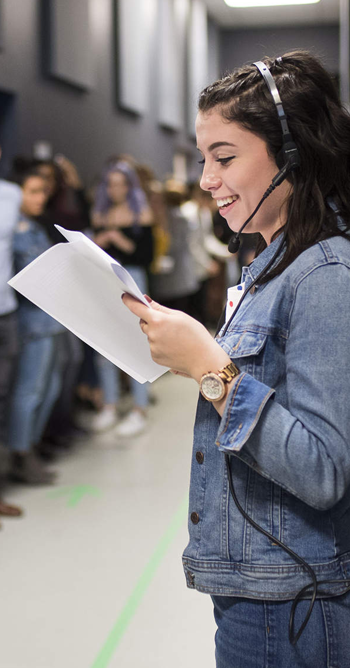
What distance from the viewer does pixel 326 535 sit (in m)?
0.91

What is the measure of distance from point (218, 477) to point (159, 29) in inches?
374

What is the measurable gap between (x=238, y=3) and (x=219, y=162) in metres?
11.4

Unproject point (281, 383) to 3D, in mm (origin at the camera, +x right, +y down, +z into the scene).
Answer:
(147, 68, 912)

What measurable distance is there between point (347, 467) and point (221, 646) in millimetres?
365

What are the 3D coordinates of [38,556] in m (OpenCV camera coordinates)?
(-0.60, 0.98, 2.92)

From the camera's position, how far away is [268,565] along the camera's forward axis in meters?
0.91

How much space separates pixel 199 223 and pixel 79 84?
1838 millimetres

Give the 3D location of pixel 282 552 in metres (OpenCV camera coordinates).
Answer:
(0.15, 0.30, 0.91)

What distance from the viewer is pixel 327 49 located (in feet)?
41.0

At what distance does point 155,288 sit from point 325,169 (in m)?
5.23

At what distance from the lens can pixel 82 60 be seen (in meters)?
6.26

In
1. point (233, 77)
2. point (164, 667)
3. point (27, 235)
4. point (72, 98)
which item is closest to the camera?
point (233, 77)

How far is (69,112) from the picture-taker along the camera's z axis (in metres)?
6.20

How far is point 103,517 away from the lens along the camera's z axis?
3.32 m

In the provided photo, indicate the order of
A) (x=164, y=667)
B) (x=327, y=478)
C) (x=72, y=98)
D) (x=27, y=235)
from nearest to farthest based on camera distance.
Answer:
(x=327, y=478) < (x=164, y=667) < (x=27, y=235) < (x=72, y=98)

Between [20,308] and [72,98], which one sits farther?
[72,98]

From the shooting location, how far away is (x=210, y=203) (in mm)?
7942

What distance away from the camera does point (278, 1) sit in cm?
1062

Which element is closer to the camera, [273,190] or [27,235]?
[273,190]

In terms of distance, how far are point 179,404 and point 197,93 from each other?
4.48 m

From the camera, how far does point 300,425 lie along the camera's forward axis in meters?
0.83

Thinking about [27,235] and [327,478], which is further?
[27,235]
